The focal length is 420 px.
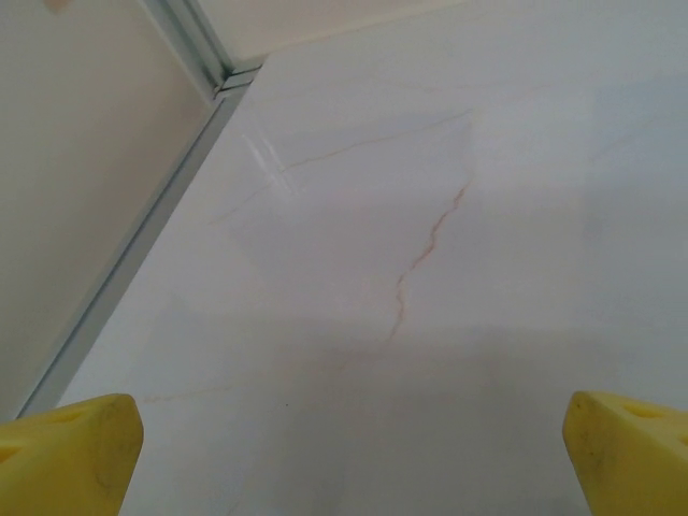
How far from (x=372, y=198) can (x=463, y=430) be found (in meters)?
0.136

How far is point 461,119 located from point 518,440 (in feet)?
0.621

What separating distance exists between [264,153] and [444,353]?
21.0 centimetres

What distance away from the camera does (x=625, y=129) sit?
0.211m

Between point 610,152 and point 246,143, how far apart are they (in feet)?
0.810

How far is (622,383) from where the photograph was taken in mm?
143

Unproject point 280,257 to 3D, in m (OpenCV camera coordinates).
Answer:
(-0.036, 0.000, 0.239)

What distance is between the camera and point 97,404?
85 mm

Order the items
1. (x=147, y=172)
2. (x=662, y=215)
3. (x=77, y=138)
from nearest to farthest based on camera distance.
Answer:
1. (x=662, y=215)
2. (x=77, y=138)
3. (x=147, y=172)

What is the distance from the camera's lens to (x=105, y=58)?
0.382 metres

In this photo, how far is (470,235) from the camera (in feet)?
0.666

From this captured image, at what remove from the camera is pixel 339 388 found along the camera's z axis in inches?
6.98

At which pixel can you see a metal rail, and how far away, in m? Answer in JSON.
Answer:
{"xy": [149, 226], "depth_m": 0.338}

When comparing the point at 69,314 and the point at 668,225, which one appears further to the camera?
the point at 69,314

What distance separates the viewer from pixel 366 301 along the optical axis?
0.656 ft

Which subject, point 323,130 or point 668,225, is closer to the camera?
point 668,225

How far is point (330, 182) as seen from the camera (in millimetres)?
266

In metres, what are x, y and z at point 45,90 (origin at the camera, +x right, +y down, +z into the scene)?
(-0.237, -0.132, 0.332)
